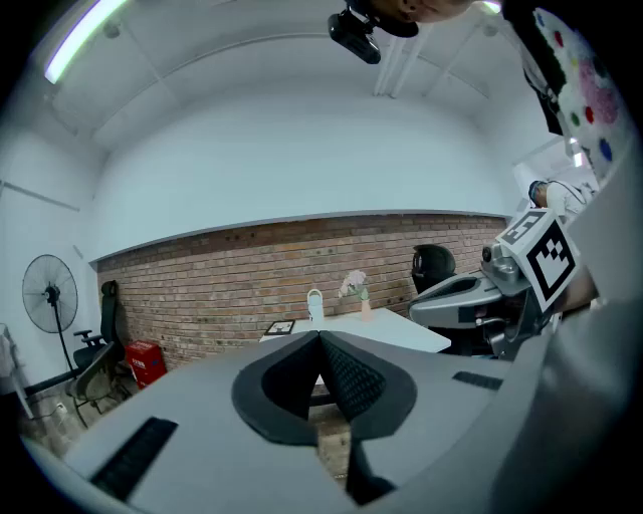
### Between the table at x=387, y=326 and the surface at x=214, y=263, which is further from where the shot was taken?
The surface at x=214, y=263

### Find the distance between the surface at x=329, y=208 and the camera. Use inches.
Approximately 36 inches

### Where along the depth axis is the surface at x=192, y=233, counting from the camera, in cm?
Approximately 89 centimeters

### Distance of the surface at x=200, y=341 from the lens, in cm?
Approximately 91 centimeters

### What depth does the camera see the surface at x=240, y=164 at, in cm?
Approximately 90 centimeters

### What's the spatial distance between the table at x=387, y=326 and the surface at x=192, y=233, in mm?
Approximately 1368 millimeters

